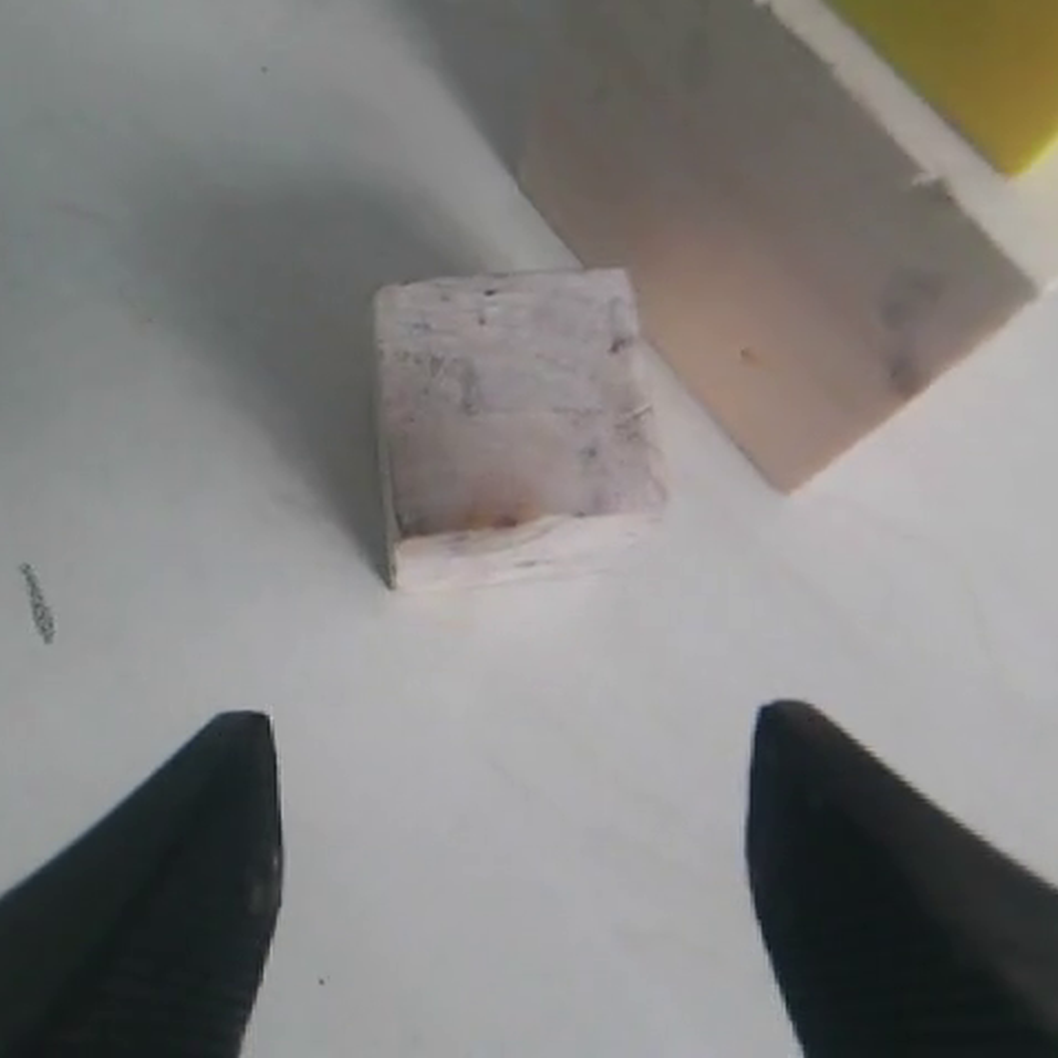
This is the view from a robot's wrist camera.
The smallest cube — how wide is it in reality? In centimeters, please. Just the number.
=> 3.9
